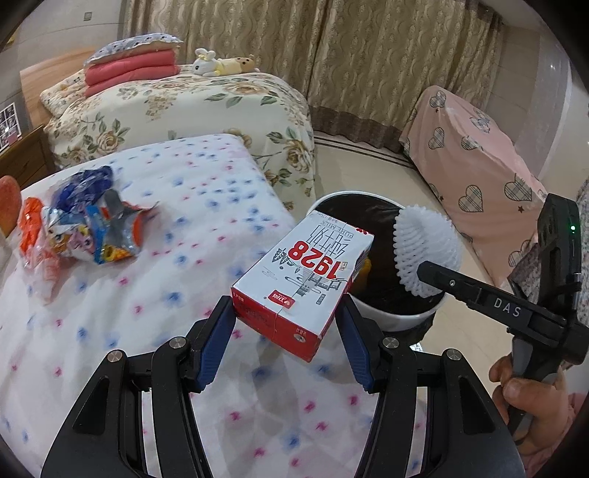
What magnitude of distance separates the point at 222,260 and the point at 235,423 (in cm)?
12.1

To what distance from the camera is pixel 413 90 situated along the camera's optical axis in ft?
4.659

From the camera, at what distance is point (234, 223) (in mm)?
205

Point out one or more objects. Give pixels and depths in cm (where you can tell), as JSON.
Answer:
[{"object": "dotted bedspread", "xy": [166, 294], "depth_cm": 14.7}, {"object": "pink heart-print cover", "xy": [479, 166]}, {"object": "floral bed", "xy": [206, 110], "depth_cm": 71.4}]

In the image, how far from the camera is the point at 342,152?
5.329ft

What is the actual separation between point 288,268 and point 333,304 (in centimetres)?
2.9

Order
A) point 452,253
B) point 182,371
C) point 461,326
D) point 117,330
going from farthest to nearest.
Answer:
point 461,326
point 452,253
point 117,330
point 182,371

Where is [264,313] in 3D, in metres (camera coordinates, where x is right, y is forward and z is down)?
(-0.009, 0.097, 0.032)

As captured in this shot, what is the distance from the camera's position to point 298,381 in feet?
0.397

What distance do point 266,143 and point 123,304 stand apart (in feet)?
2.485

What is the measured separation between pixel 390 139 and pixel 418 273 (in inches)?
83.10

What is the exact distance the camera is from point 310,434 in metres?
0.097

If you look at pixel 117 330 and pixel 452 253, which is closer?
pixel 117 330

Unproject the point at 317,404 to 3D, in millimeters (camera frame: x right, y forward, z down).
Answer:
(21, 111, 99)

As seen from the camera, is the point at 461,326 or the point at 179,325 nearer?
the point at 179,325

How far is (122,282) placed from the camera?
14.4 cm

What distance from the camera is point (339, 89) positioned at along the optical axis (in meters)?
1.553

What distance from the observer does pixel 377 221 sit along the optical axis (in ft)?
1.102
